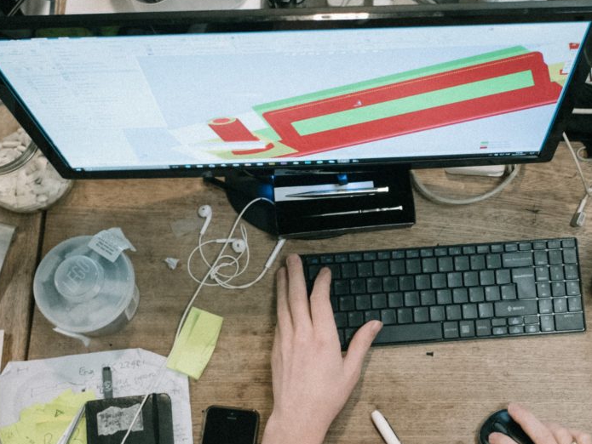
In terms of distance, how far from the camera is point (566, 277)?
88cm

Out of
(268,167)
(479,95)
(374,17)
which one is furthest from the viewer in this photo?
(268,167)

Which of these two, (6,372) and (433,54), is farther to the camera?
(6,372)

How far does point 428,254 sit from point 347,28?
15.5 inches

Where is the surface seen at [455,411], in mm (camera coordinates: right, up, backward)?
(206, -245, -836)

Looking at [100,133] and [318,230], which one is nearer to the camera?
[100,133]

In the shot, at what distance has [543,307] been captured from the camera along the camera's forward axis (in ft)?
2.84

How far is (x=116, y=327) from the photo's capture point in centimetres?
88

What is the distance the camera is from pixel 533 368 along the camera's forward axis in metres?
0.85

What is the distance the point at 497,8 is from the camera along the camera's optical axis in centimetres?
59

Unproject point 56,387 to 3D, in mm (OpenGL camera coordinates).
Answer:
(-313, -217, -864)

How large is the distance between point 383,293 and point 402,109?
27 cm

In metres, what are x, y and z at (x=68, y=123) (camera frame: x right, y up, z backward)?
(-0.26, 0.11, -0.74)

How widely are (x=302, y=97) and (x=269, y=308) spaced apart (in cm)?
32

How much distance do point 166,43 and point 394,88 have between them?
24 centimetres

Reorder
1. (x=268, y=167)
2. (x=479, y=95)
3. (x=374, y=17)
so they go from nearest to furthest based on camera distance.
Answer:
(x=374, y=17) < (x=479, y=95) < (x=268, y=167)

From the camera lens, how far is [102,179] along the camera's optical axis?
33.7 inches

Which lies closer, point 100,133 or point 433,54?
point 433,54

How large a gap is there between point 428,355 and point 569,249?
25 centimetres

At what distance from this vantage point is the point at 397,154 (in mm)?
822

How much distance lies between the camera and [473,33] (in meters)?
0.62

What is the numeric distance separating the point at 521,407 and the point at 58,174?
70 cm

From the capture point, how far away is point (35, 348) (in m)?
0.89
